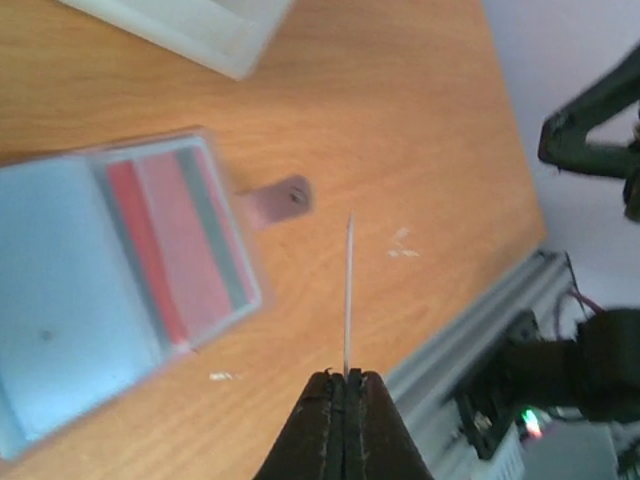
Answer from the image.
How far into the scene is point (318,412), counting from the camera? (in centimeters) 7.7 cm.
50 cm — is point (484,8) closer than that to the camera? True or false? False.
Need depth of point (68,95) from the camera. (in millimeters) 227 mm.
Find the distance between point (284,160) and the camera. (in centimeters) 32.3 cm.
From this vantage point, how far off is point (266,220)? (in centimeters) 29.8 cm.
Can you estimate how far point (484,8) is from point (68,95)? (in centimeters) 61.9 cm.
